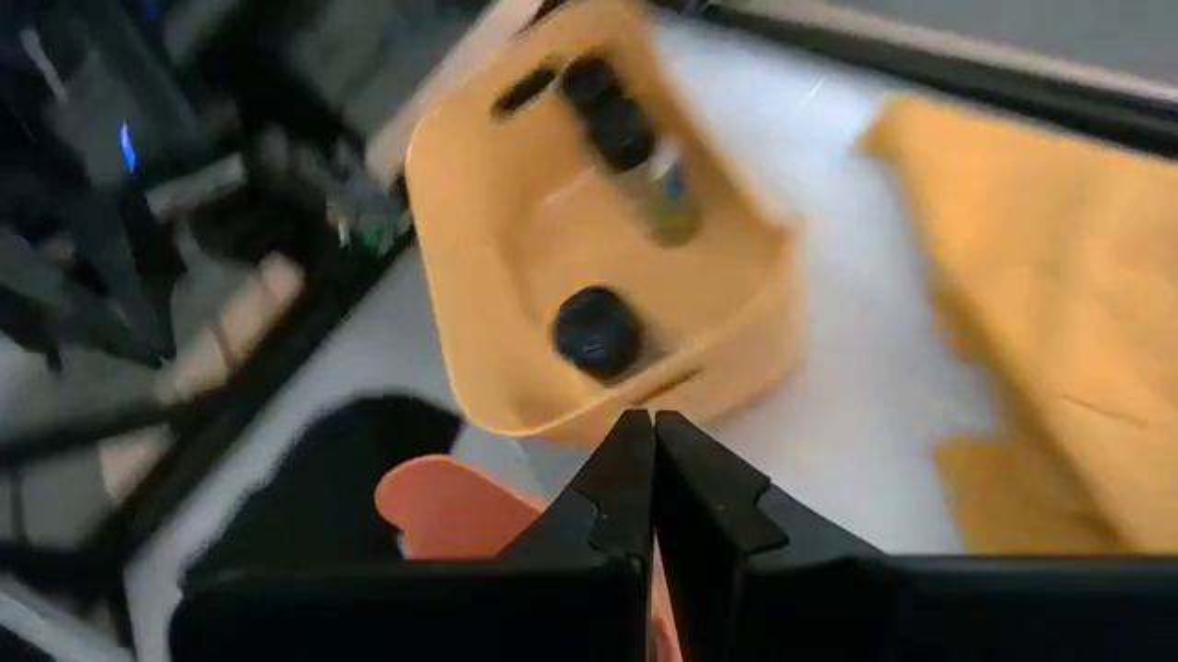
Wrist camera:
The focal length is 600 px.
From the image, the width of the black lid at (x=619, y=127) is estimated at 0.034 meters.
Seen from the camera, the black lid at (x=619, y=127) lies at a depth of 0.359 meters.
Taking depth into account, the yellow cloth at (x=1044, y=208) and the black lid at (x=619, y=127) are 0.230 meters apart.
